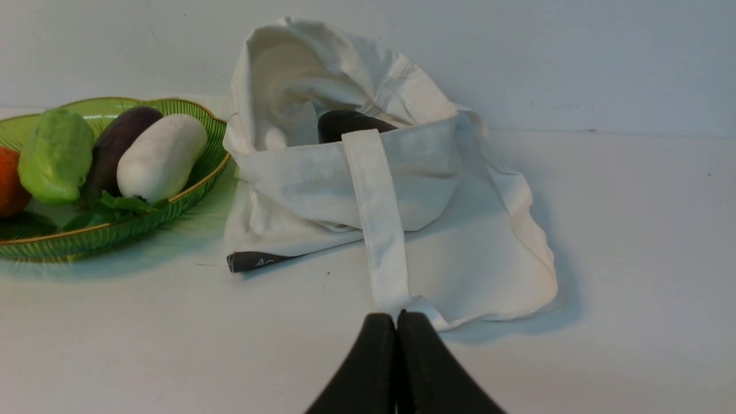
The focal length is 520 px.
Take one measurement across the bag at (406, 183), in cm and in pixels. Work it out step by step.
Actual size ≈ 24.4 cm
Opposite edges: (226, 132), (532, 219)
Size in the image = sqrt((532 - 226)^2 + (219 - 132)^2) = 318 px
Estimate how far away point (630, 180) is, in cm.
47.3
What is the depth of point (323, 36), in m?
0.470
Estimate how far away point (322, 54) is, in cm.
47.9
